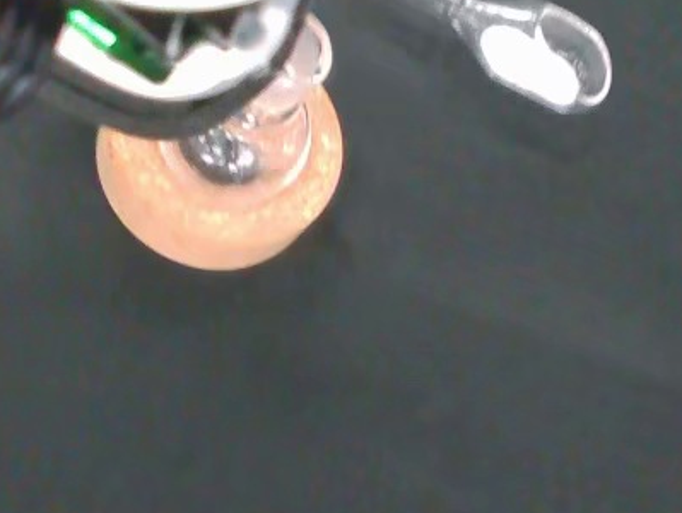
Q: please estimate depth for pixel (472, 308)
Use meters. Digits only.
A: 0.397
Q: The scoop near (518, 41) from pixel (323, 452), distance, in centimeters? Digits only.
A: 19.0
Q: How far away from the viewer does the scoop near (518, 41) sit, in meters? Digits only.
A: 0.432
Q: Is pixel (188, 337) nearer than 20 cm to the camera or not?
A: no
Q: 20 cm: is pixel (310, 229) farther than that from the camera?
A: yes
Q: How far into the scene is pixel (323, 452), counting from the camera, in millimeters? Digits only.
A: 361
